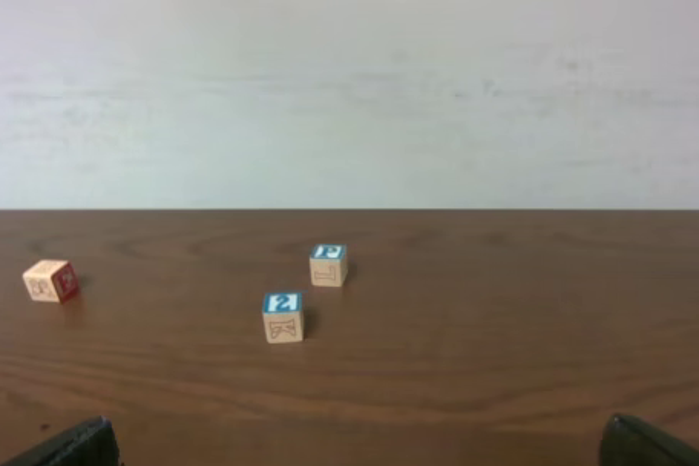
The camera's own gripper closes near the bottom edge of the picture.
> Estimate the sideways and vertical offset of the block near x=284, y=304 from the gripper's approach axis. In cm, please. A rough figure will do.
6 cm left and 12 cm down.
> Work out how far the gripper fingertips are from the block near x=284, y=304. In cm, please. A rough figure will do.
About 31 cm.
